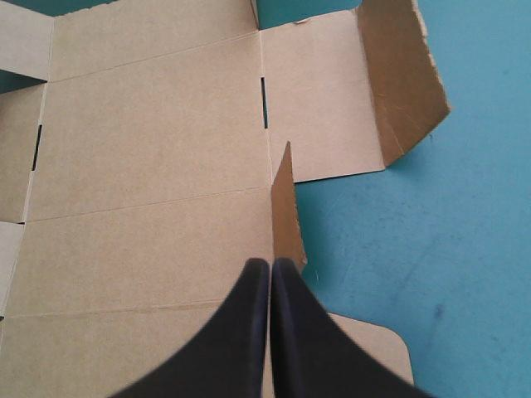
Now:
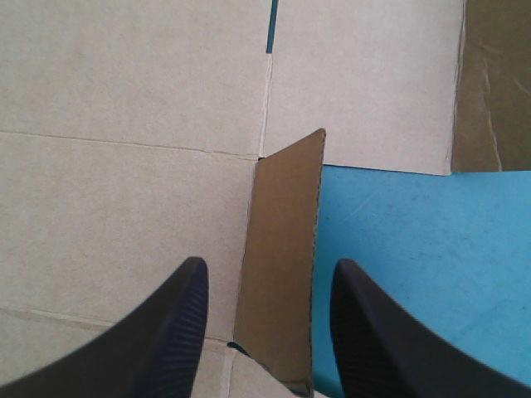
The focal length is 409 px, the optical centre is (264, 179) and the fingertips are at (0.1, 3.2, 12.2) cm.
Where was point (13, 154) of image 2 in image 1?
[129, 219]
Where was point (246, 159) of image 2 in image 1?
[264, 188]
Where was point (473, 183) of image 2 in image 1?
[400, 171]
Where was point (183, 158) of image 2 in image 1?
[228, 197]
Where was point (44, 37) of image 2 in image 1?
[140, 151]
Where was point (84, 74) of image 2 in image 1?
[165, 165]
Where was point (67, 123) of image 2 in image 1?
[159, 195]
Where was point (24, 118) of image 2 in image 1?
[134, 198]
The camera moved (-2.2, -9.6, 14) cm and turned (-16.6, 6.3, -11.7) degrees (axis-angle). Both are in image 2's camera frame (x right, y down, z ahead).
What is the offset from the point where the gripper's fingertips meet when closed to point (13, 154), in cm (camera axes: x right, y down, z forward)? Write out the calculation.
Same point in image 1: (129, 219)
Lens distortion: small
Without the rotation = (129, 219) rotated by (16.6, -6.3, 11.7) degrees = (80, 64)
Parallax in y = 64 - 154 = -90 px
Pixels from centre = 64 - 179 = -115 px
Depth = (focal length × move down - pixels from centre × move ahead) / parallax = (409 × (-9.6) - (-115) × 14) / (-90) = (-3926.4 - (-1610)) / (-90) = -2316.4 / (-90) = 25.7 cm
Right of the camera ≈ -15.5 cm
Down from the camera ≈ -1.6 cm
Offset = (right, down, depth) - fingertips = (-15.5, -1.6, 25.7) - (0.1, 3.2, 12.2) = (-15.6, -4.8, 13.5) cm
Is that point where the fingertips would close? no
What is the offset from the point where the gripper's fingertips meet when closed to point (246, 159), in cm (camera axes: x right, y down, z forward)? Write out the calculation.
Same point in image 1: (264, 188)
Lens distortion: small
Without the rotation = (264, 188) rotated by (16.6, -6.3, 11.7) degrees = (229, 62)
Parallax in y = 62 - 159 = -97 px
Pixels from centre = 62 - 179 = -117 px
Depth = (focal length × move down - pixels from centre × move ahead) / parallax = (409 × (-9.6) - (-117) × 14) / (-97) = (-3926.4 - (-1638)) / (-97) = -2288.4 / (-97) = 23.6 cm
Right of the camera = (x - centre x) × depth / focal length = (246 - 264) × 23.6 / 409 = -1.0 cm
Down from the camera = (y - centre y) × depth / focal length = (159 - 179) × 23.6 / 409 = -1.2 cm
Offset = (right, down, depth) - fingertips = (-1.0, -1.2, 23.6) - (0.1, 3.2, 12.2) = (-1.1, -4.4, 11.4) cm
Is that point where the fingertips would close? no
